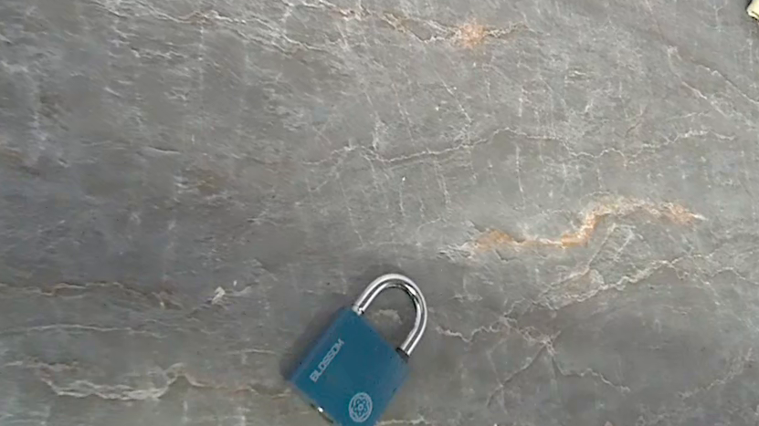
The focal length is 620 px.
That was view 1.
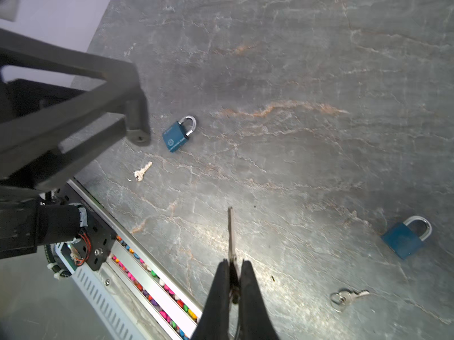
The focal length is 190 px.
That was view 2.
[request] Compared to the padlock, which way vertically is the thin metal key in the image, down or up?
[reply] down
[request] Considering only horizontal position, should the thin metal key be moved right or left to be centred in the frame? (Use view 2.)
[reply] left
